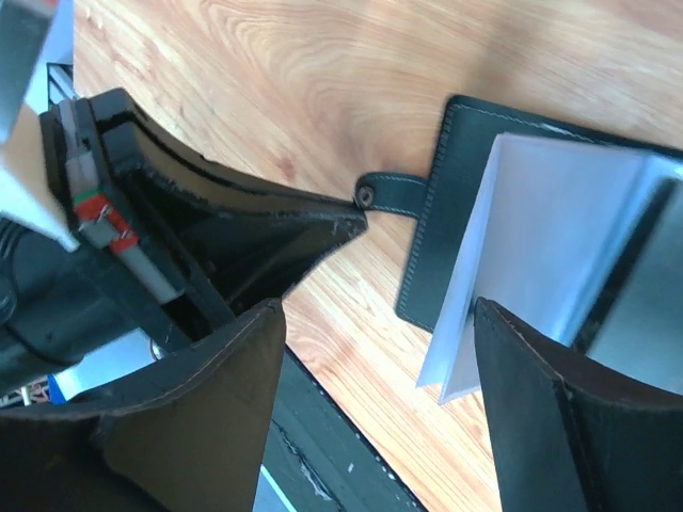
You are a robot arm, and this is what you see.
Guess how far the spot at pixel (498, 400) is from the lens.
11 cm.
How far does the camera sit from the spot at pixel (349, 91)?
24 cm.
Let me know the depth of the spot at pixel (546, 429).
8 cm.
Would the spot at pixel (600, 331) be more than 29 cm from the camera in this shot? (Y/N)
N.
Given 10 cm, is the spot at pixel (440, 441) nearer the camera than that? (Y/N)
N.
